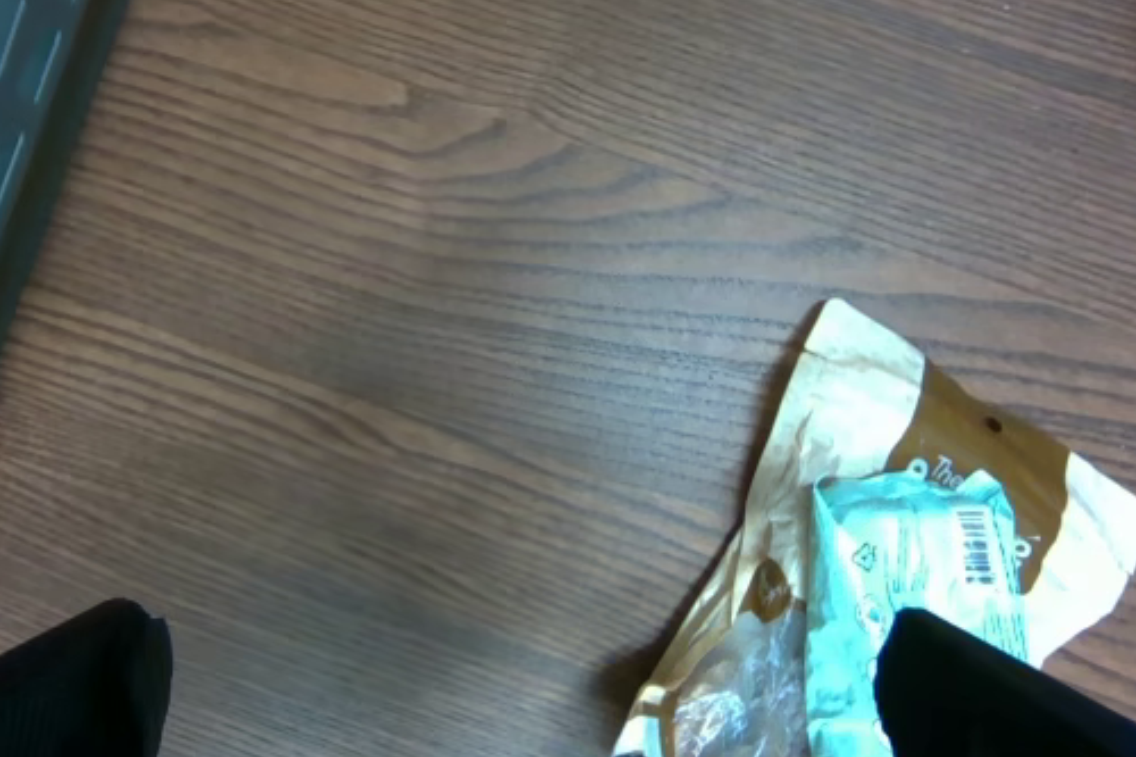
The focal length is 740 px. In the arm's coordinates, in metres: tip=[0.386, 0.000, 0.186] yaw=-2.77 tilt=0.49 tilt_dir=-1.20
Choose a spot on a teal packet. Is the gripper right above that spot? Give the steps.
Teal packet: pixel (912, 539)
Going straight down, the gripper lands at: (506, 486)
Offset right in the image ≈ 0.132 m
Offset up in the image ≈ -0.011 m
Image right, in the arm's axes = (cos(yaw), sin(yaw)) = (cos(-2.77), sin(-2.77)) = (-0.932, -0.363)
Image up, in the arm's axes = (-sin(yaw), cos(yaw)) = (0.363, -0.932)
Move = offset right · image right + offset up · image up = 0.132 · (-0.932, -0.363) + (-0.011) · (0.363, -0.932) = (-0.127, -0.038) m
New position = tip + move = (0.386, 0.000) + (-0.127, -0.038) = (0.259, -0.038) m
Length of the move = √((-0.127)² + (-0.038)²) = 0.133 m
Lined up (within 0.02 m)? 0.133 ≥ 0.02, so no
